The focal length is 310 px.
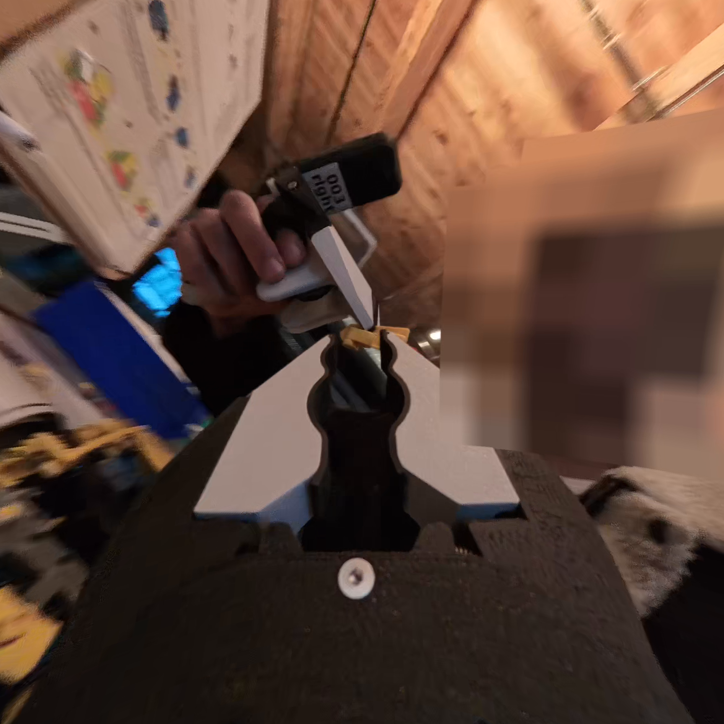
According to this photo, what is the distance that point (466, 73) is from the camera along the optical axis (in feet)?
7.35

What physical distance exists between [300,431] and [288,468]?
0.01m

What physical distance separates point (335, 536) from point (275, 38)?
395.7 centimetres

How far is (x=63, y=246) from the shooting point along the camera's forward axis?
2.10 meters

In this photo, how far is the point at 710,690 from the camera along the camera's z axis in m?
0.15

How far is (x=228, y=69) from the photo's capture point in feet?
1.48

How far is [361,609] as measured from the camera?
46 millimetres

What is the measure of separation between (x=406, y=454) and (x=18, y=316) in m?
0.61

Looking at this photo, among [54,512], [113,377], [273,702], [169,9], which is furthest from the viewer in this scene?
[113,377]

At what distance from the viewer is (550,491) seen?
6.7 centimetres

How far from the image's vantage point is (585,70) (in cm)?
181.8

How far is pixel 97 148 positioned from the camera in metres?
0.31

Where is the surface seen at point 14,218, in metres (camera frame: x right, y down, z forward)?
(-0.398, -0.163, 0.358)

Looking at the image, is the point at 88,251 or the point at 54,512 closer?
the point at 54,512

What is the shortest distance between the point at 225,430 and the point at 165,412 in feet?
1.74

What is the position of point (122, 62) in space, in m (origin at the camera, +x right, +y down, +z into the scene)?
(-0.223, -0.278, 0.292)

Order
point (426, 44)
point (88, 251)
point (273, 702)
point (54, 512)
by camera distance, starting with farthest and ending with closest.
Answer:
point (426, 44), point (88, 251), point (54, 512), point (273, 702)

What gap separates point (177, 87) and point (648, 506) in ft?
2.01

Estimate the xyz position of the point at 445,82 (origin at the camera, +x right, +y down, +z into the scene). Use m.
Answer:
(0.639, -2.115, 2.362)

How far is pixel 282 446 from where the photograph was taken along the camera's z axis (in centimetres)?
7.8

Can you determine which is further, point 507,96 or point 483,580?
point 507,96

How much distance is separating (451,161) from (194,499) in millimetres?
3256

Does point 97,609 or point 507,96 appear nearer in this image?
point 97,609
